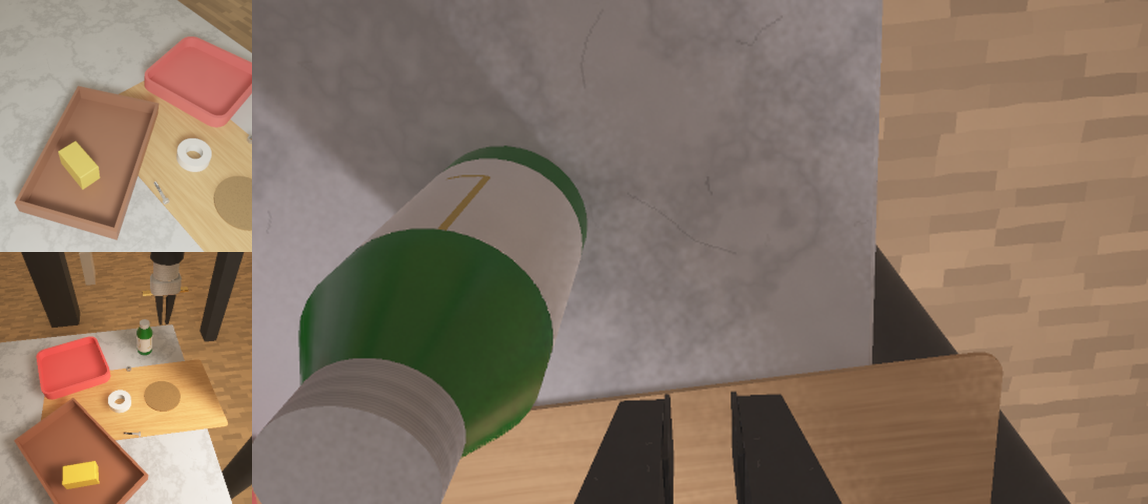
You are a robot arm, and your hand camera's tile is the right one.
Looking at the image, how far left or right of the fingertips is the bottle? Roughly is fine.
It comes to 49 mm left.
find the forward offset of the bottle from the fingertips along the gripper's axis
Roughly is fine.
9 mm in the pointing direction.
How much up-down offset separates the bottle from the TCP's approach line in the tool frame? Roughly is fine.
Go 13 mm up.
